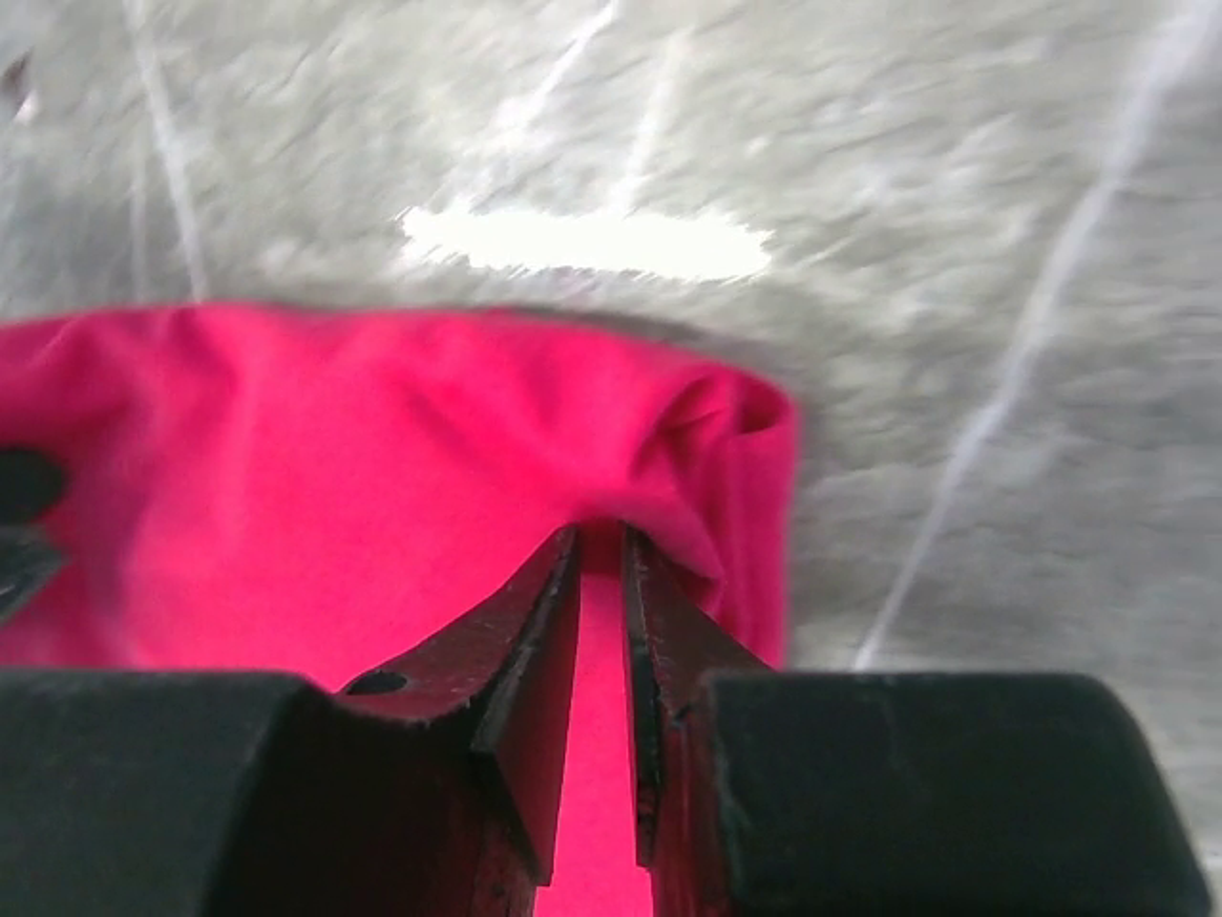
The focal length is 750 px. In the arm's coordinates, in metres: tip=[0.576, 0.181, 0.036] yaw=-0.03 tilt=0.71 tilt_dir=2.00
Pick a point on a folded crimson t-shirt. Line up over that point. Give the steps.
Folded crimson t-shirt: pixel (342, 478)
Where the gripper would land: (601, 545)
Offset right in the picture ≈ -0.058 m
Offset up in the picture ≈ 0.009 m
Picture right, in the arm's axes = (cos(yaw), sin(yaw)) = (cos(-0.03), sin(-0.03)) = (1.000, -0.030)
Picture up, in the arm's axes = (-sin(yaw), cos(yaw)) = (0.030, 1.000)
Move = offset right * picture right + offset up * picture up = -0.058 * (1.000, -0.030) + 0.009 * (0.030, 1.000) = (-0.058, 0.011) m
Goal = tip + move = (0.576, 0.181) + (-0.058, 0.011) = (0.518, 0.192) m
Length of the move = sqrt((-0.058)^2 + 0.011^2) = 0.059 m
Lined up already (within 0.02 m)? 0.059 >= 0.02, so no
